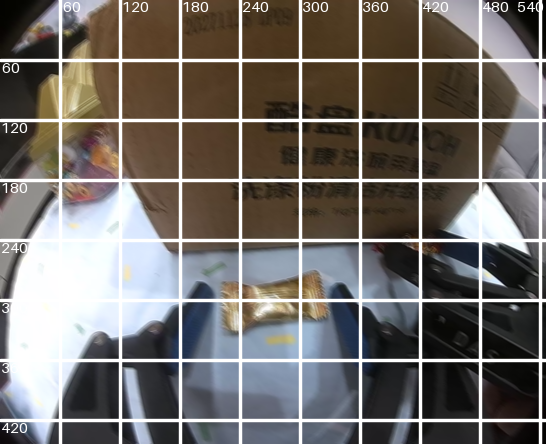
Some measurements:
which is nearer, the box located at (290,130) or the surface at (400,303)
the box located at (290,130)
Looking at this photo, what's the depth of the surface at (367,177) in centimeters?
7.3 cm
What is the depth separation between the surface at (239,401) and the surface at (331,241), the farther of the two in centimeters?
4.5 cm
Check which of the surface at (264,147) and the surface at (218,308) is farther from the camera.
the surface at (218,308)
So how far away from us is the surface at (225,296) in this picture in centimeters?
10.0 cm
